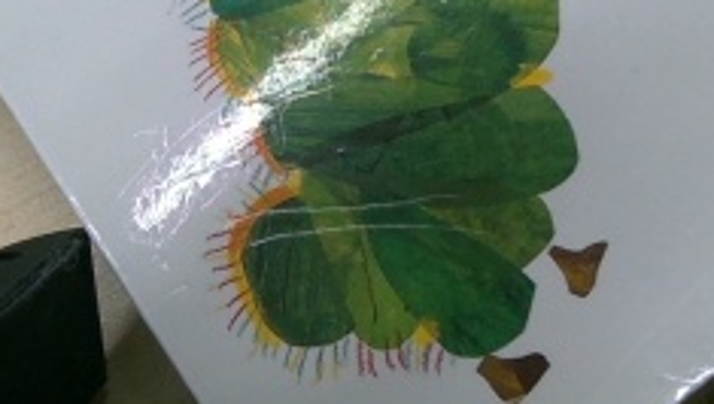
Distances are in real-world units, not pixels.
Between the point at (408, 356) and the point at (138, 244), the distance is 3.5 cm.
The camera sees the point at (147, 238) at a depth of 7.9 cm.
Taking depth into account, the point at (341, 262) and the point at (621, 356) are 3.1 cm apart.
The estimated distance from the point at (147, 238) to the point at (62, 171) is 1.5 cm.
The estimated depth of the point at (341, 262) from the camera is 7.4 cm.
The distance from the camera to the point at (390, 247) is 7.3 cm.
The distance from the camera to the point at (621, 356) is 6.7 cm.
